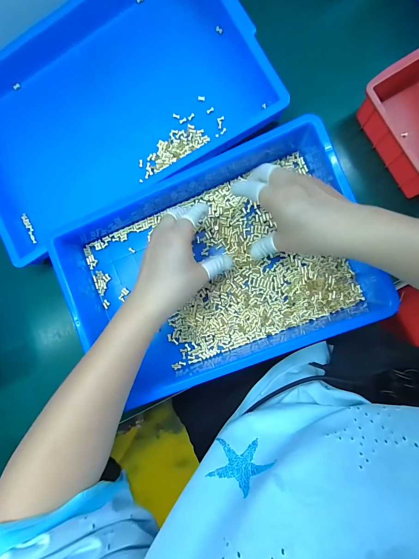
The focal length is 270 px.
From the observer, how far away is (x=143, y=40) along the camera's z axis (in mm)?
408

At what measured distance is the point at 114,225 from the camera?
1.303 feet

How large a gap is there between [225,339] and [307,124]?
0.280m

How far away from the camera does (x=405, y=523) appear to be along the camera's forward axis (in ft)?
0.633

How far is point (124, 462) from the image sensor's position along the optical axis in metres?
1.271

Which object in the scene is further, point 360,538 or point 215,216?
point 215,216

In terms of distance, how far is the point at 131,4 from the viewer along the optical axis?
402 mm

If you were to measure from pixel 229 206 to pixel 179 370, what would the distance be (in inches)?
9.33

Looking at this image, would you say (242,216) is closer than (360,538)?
No

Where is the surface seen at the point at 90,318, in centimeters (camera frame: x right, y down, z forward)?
(-15.8, 5.2, 36.4)

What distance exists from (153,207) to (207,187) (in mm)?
82

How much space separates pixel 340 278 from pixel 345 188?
111 mm

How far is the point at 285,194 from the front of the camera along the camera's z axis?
257mm

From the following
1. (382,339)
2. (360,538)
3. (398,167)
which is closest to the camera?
(360,538)

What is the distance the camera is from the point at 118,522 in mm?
243

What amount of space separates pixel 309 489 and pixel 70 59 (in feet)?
2.045

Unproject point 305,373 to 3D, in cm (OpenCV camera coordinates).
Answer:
(13.9, 13.6, 39.6)

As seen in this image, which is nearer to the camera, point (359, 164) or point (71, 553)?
point (71, 553)

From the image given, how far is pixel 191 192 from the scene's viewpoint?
1.258 feet

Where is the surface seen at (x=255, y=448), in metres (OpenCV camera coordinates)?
(0.053, 0.193, 0.312)

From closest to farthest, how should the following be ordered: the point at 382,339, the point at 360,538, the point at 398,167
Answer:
the point at 360,538
the point at 398,167
the point at 382,339

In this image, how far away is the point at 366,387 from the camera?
32.5 cm

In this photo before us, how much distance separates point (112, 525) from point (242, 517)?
0.113 m
